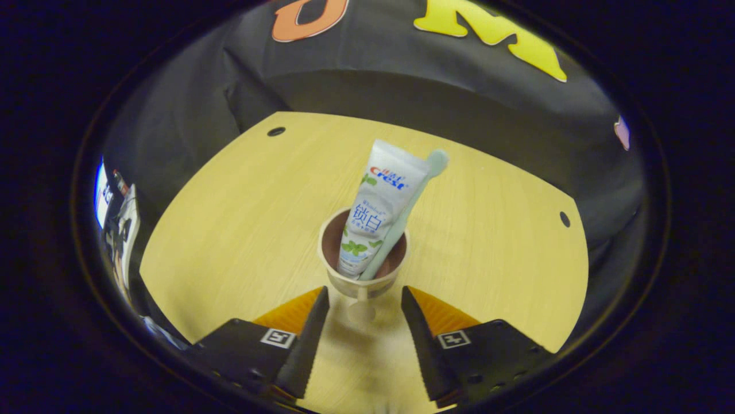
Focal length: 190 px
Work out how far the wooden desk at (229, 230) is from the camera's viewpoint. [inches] ~11.4 inches
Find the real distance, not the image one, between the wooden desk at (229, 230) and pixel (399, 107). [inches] ~19.6 inches
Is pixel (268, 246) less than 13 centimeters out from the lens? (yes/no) no
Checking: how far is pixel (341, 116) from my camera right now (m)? ~0.517 meters
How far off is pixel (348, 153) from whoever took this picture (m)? ~0.417 meters
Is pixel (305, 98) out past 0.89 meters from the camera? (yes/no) no
